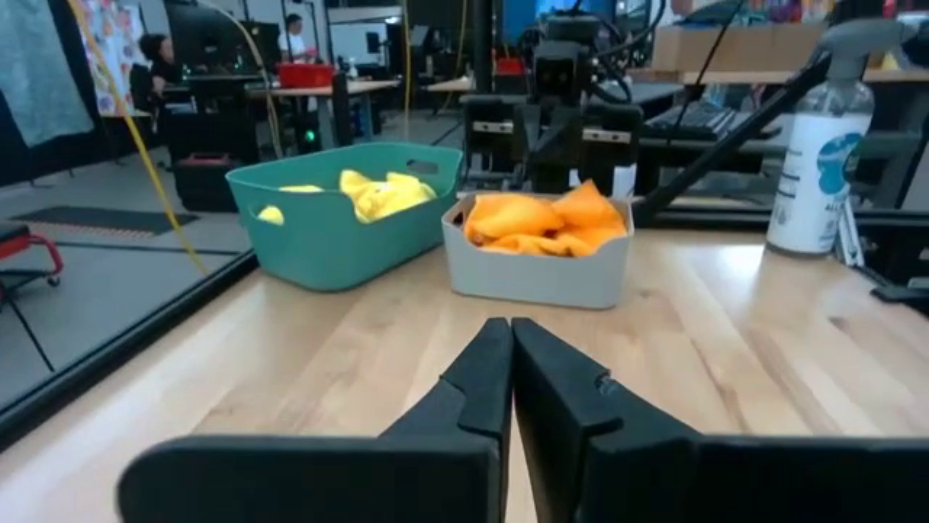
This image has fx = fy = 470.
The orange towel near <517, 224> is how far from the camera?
505 mm

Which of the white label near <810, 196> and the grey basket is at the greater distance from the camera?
The white label

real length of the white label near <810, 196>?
161 mm

